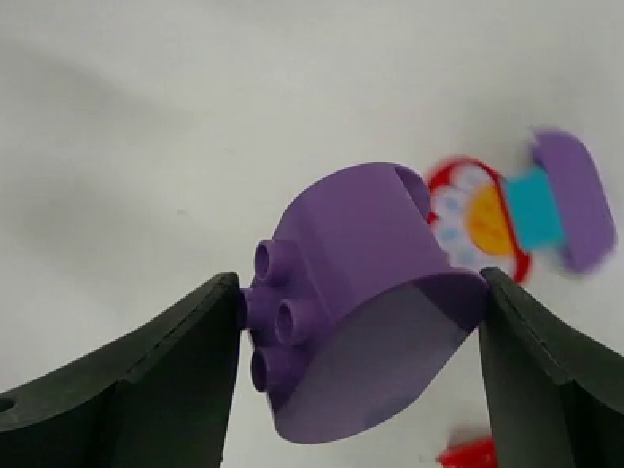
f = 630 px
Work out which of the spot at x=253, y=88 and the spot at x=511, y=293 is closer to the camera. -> The spot at x=511, y=293
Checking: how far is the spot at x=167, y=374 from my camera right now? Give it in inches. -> 3.9 inches
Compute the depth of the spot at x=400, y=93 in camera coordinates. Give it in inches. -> 12.5 inches
